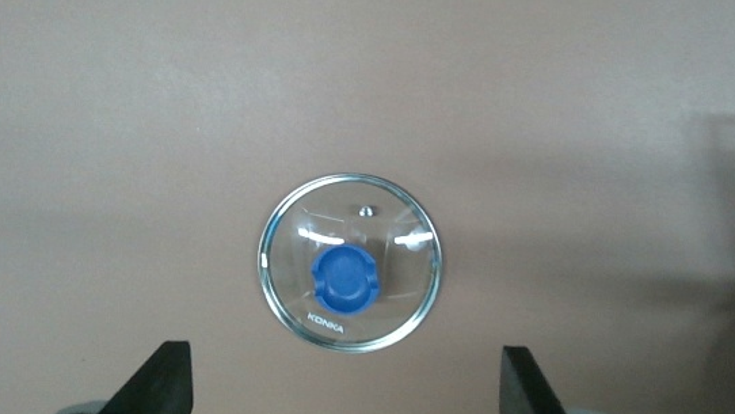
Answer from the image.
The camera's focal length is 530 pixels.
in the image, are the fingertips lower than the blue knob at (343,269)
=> Yes.
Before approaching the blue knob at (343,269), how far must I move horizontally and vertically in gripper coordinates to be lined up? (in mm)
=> Move the gripper 21 mm left and 42 mm down.
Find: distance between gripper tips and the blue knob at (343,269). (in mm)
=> That's about 287 mm.
